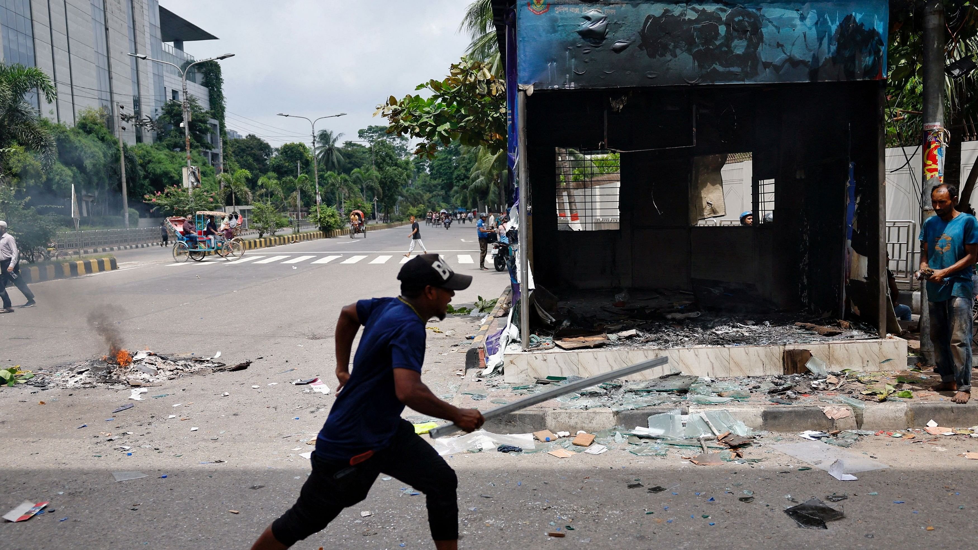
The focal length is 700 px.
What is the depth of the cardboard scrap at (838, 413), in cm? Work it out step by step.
Endpoints: (822, 411), (852, 411)
Actual size ≈ 20.9 cm
Size in the image = 852 − 822 = 30 px
Depth = focal length × actual size ÷ size in the image = 700 × 20.9 ÷ 30 = 487.7 cm
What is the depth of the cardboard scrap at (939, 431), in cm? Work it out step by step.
Endpoints: (925, 430), (953, 430)
Actual size ≈ 20.0 cm
Size in the image = 953 − 925 = 28 px
Depth = focal length × actual size ÷ size in the image = 700 × 20.0 ÷ 28 = 500.0 cm
